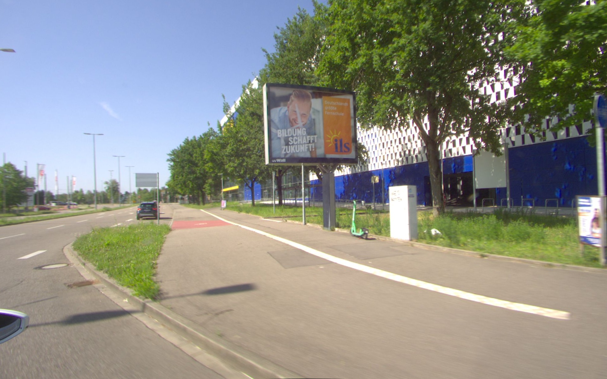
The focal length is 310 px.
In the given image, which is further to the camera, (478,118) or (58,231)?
(58,231)

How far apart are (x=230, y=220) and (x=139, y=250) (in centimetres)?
1253

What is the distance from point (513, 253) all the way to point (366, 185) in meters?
35.3

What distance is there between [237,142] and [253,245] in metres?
26.9

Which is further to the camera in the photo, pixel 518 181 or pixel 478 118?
pixel 518 181

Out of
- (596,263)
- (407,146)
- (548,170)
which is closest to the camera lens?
(596,263)

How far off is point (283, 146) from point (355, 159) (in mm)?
3044

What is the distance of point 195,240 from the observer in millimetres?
10694

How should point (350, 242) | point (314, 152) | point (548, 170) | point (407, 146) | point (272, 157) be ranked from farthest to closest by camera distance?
point (407, 146) → point (548, 170) → point (314, 152) → point (272, 157) → point (350, 242)

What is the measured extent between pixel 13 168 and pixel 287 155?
77054 mm

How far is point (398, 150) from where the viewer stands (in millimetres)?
35852

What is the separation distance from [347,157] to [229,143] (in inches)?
1102

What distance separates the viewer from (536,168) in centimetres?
2320

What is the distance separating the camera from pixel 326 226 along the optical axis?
12.4 metres

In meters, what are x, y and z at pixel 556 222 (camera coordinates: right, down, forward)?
(11.13, 1.17, 13.69)

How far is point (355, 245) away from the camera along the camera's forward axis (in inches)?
329

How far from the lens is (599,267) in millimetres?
5415

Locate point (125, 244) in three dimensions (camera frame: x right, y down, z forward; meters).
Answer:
(-5.67, 1.50, 9.85)

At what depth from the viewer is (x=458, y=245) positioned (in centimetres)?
746

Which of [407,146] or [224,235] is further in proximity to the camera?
[407,146]

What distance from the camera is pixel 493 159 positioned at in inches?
752

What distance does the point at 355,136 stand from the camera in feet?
41.1

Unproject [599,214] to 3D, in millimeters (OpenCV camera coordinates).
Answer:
(5275, 338, 5528)
